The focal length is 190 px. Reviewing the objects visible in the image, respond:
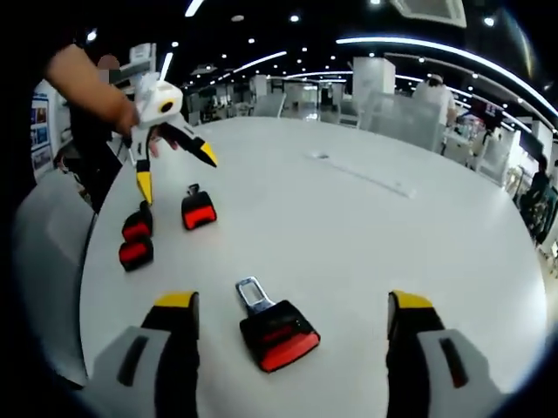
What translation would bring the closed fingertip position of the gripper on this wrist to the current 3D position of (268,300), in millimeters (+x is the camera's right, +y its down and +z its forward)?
(-20, 20, 31)

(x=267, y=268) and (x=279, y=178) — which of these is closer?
(x=267, y=268)

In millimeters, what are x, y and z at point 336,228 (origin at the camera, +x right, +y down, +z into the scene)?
(71, 21, 243)

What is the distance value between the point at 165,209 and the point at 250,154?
0.311 meters

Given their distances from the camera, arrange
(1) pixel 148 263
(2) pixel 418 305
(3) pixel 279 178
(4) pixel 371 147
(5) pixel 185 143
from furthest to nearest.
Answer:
1. (4) pixel 371 147
2. (3) pixel 279 178
3. (5) pixel 185 143
4. (1) pixel 148 263
5. (2) pixel 418 305

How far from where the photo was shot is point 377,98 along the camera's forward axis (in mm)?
796

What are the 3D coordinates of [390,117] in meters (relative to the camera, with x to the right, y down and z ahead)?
(0.564, -0.515, 0.772)

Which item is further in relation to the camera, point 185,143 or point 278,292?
point 185,143

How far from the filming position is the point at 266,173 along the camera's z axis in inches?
15.75

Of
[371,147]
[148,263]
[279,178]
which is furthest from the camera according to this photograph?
[371,147]

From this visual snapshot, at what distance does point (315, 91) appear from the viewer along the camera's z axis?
5.084 metres

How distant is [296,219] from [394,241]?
0.143 metres

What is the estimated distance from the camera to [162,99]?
0.183m

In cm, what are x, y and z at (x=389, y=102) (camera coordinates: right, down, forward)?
(57.2, -60.9, 75.6)

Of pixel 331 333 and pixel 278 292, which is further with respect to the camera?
pixel 278 292

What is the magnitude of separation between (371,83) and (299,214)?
16.891ft

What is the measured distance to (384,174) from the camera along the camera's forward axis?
15.35 inches

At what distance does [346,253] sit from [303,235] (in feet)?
0.196

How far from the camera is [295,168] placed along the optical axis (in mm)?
416

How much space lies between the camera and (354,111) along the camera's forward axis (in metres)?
2.659

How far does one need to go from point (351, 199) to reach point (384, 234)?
94 millimetres

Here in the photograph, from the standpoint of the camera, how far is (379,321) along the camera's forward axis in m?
0.132

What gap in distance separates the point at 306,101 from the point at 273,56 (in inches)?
80.39

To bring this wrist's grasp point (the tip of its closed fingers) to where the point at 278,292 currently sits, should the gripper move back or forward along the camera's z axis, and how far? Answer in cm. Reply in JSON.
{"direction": "forward", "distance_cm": 4.3}

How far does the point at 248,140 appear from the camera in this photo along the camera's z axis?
2.259 feet

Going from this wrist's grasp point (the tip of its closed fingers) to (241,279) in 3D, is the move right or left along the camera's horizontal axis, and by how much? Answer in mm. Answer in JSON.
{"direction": "left", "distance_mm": 49}

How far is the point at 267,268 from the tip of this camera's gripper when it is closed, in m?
0.072
